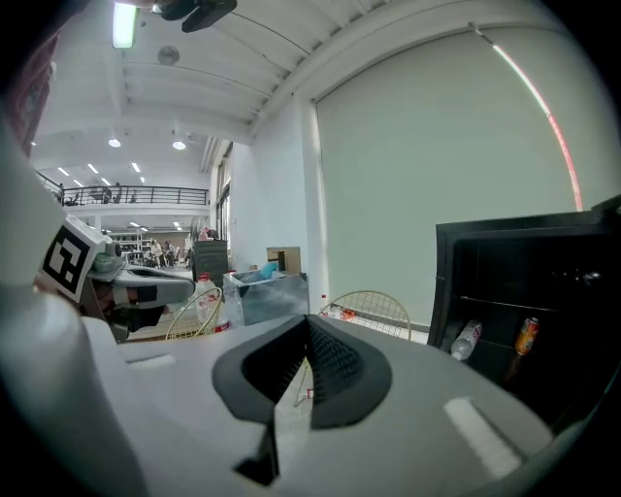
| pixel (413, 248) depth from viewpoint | 30.1 inches |
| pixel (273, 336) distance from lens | 3.1 inches |
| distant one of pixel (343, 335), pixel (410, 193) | pixel (410, 193) |
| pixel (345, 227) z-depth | 44.2 inches |
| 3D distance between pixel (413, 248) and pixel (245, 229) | 83.0 inches |
